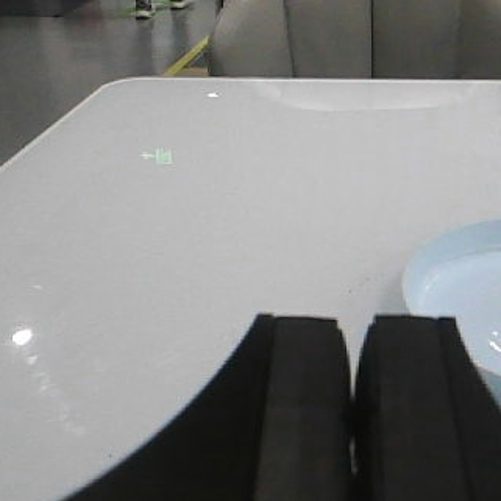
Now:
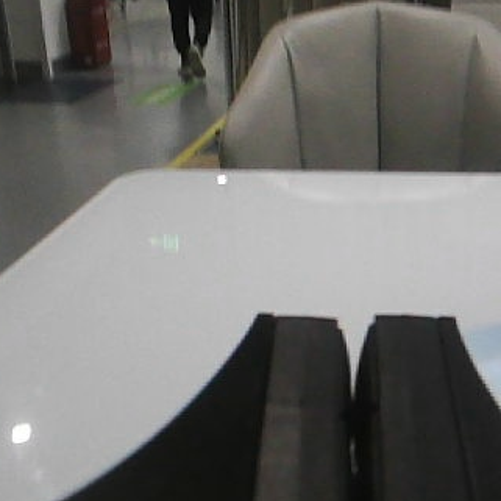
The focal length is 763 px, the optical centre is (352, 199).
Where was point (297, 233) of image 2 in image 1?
[290, 137]
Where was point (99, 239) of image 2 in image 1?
[89, 143]
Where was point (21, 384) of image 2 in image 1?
[15, 280]
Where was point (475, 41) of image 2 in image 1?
out of view
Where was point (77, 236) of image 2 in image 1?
[66, 140]
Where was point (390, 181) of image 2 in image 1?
[384, 87]
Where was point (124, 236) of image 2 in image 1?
[114, 140]
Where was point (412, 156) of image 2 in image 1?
[407, 65]
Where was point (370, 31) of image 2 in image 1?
out of view
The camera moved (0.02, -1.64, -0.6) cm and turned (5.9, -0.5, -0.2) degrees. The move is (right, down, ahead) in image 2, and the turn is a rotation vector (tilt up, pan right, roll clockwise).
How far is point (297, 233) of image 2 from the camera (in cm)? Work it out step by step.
In image 1: (290, 137)
Lens distortion: small
Corrected for the turn = (290, 137) rotated by (-5.9, 0.5, 0.2) degrees = (297, 216)
Shift in y = 216 − 233 = -17 px
Pixels from centre = 216 − 199 = 17 px
Depth = (focal length × move down − pixels from centre × move ahead) ÷ shift = (763 × (-1.64) − 17 × (-0.6)) ÷ (-17) = (-1251.32 − (-10.2)) ÷ (-17) = -1241.12 ÷ (-17) = 73.0 cm
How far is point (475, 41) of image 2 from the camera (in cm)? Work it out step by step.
In image 1: out of view, so can't triangulate
Estimated depth ≈ 115.4 cm
